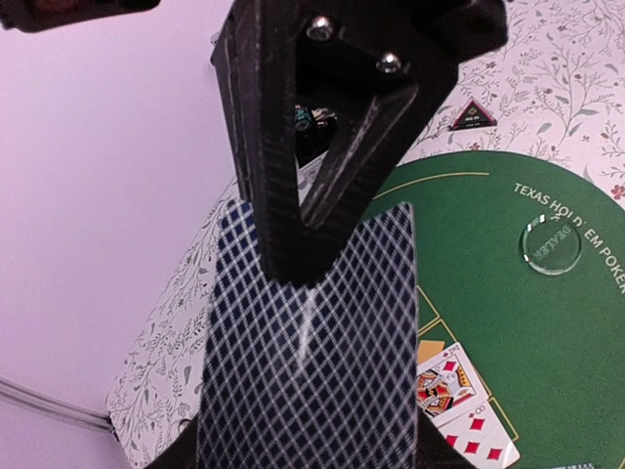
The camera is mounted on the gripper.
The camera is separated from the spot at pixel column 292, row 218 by 78 millimeters.
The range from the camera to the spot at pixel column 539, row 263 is 254 millimeters.
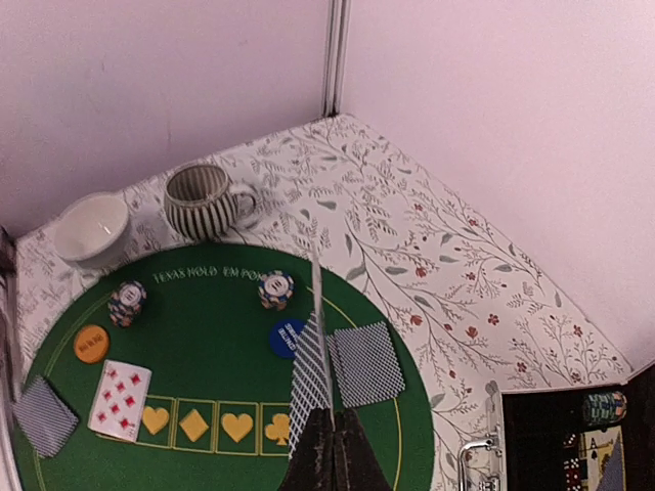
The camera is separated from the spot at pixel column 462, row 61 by 441 millimeters.
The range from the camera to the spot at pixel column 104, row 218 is 424 millimeters.
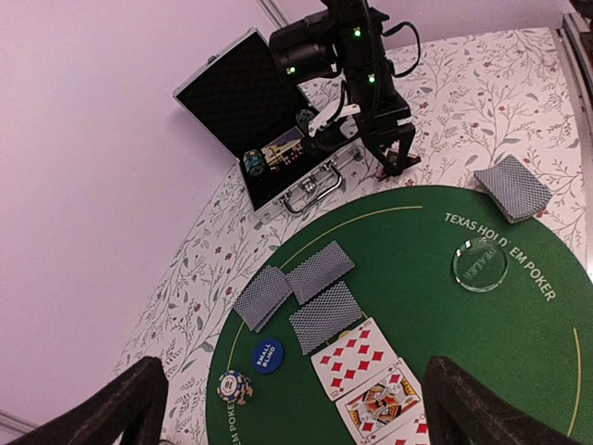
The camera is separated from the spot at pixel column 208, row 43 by 667 millimeters.
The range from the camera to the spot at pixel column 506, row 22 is 510 millimeters.
